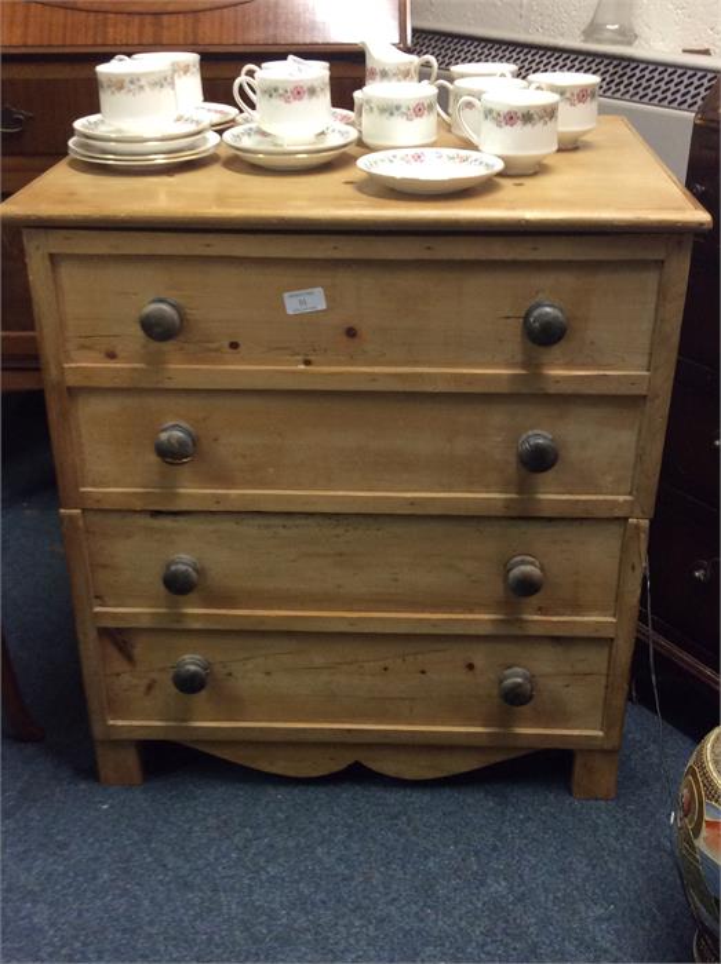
From this photo, how wide is the teacup @ (x=514, y=127)?
0.10m.
how far between the teacup @ (x=514, y=127) and the white plate @ (x=149, y=159)
0.37m.
What's the overall length of the white plate @ (x=149, y=159)?
0.15m.
